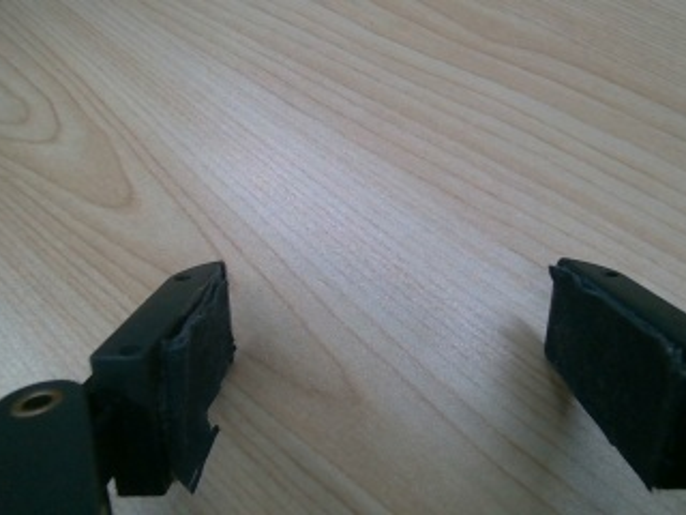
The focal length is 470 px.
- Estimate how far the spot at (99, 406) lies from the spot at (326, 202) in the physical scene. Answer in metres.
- 0.078 metres.
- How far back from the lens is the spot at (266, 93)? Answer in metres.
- 0.148 metres.
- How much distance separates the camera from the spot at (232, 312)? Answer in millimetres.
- 112 millimetres.
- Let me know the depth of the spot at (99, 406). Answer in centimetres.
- 6.2 centimetres.
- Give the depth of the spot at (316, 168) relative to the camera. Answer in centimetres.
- 13.2 centimetres.
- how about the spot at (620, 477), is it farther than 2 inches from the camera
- Yes.
